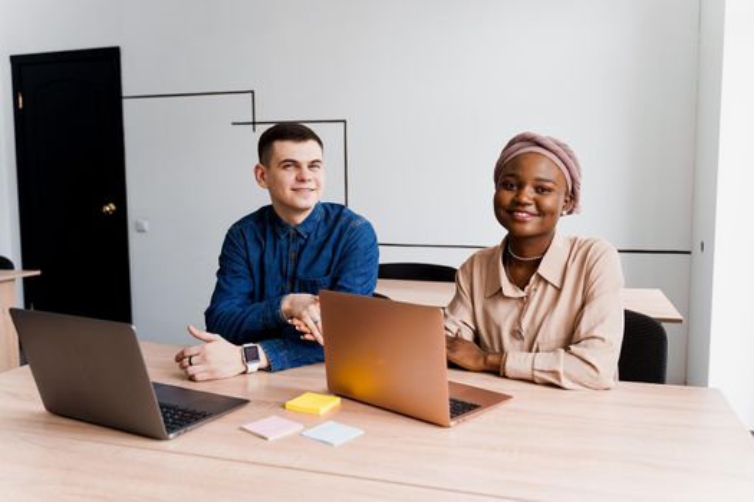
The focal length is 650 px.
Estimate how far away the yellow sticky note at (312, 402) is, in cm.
137.3
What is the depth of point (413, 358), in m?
1.306
